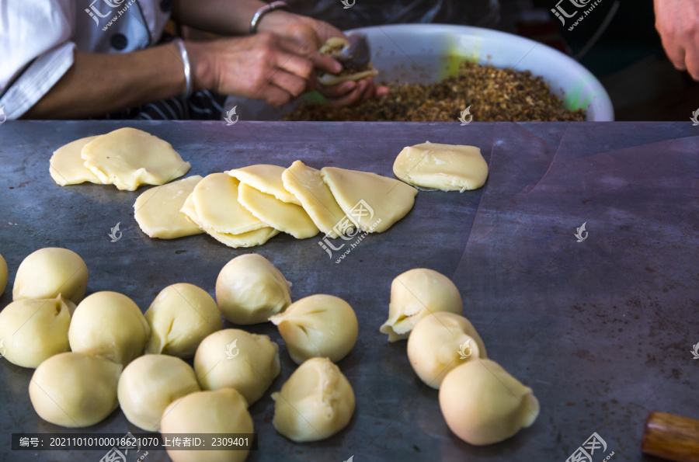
Okay, the flattened dough disc at pixel (133,159) versus the round dough ball at pixel (485,403): which one's closer to the camera?
Answer:
round dough ball
Okay, the white bowl versus the silver bracelet at pixel (186,67): which one's closer to the camera?
Answer:
silver bracelet
Compare the real-world size of the flattened dough disc at pixel (133,159) and the silver bracelet at pixel (186,67). Which is larger?
Answer:
flattened dough disc
Grasp planning: width of the round dough ball at pixel (485,403) in mm?
Answer:
65
What distance is there between the white bowl at pixel (450,52) and the flattened dough disc at pixel (133,159) in mm?
Answer:
449
